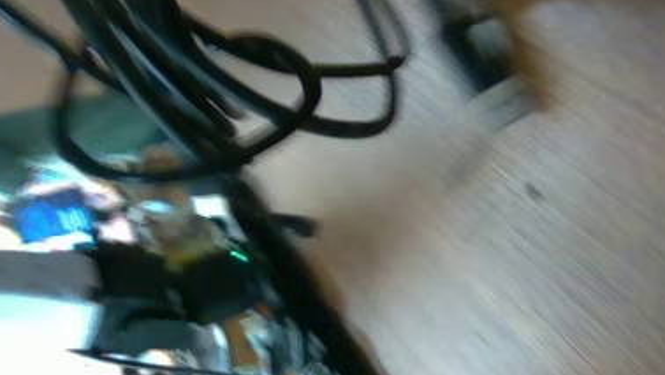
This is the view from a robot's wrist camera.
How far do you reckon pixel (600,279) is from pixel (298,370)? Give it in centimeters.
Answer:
About 29.9 centimeters.
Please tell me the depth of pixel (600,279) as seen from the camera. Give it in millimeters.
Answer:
About 173 millimeters.
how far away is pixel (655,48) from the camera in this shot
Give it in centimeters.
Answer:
About 13.8 centimeters.
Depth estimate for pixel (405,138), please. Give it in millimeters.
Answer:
About 256 millimeters.
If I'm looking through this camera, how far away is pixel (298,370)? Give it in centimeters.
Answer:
About 42.8 centimeters.
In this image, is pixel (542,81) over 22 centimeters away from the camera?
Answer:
No.
